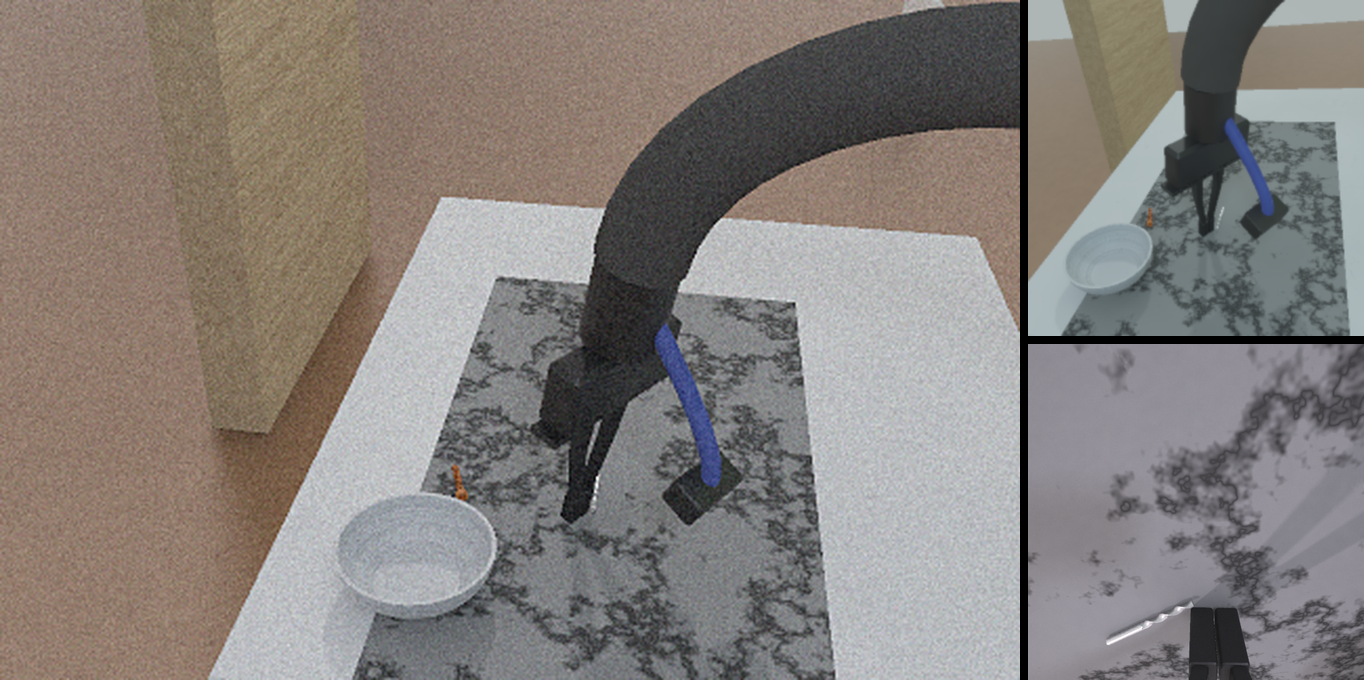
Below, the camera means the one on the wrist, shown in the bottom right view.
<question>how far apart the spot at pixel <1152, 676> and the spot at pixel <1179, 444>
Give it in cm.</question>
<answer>About 14.3 centimetres.</answer>
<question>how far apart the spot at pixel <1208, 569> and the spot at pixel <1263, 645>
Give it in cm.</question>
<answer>About 6.5 centimetres.</answer>
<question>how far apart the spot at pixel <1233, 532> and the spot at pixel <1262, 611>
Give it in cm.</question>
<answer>About 5.0 centimetres.</answer>
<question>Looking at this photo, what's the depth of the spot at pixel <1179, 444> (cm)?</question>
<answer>About 6.8 centimetres.</answer>
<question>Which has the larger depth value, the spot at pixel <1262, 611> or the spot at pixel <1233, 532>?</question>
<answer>The spot at pixel <1262, 611>.</answer>
